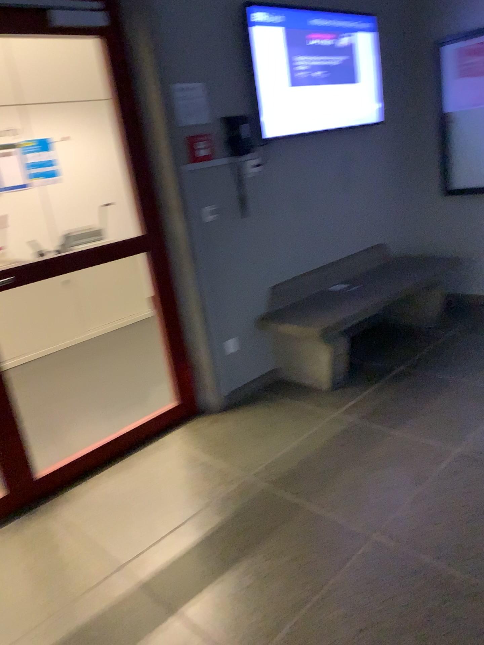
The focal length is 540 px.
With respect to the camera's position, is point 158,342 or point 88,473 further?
point 158,342

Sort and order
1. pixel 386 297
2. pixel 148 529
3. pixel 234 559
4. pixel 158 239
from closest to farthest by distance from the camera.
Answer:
pixel 234 559, pixel 148 529, pixel 158 239, pixel 386 297

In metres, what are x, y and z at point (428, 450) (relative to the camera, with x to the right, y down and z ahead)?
(0.86, 0.62, 2.46)

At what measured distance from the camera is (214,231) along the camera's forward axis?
3084mm

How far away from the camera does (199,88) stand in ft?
9.34

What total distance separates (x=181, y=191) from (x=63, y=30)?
918 mm

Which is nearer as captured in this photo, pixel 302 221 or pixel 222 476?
pixel 222 476

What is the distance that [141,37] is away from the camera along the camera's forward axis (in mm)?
2609

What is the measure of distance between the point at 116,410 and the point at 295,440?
4.28 ft

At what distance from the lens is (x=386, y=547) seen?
1.94 metres

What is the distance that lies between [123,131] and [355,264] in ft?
6.44

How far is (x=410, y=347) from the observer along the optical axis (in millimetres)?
3604

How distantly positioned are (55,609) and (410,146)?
152 inches

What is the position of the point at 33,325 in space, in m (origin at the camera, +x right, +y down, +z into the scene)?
(-1.78, 0.08, 4.58)

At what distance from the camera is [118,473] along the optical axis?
2.68 meters

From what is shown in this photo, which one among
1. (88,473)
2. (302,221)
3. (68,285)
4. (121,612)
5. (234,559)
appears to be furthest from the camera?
(68,285)

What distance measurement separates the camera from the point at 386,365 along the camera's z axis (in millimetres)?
3400

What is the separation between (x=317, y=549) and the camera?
1.98 metres

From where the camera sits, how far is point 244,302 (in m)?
3.31

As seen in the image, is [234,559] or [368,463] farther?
[368,463]

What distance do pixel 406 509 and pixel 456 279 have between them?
2414mm

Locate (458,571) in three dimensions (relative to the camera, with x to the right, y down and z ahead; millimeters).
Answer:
(726, 854, 1781)

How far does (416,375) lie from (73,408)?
2.20 m
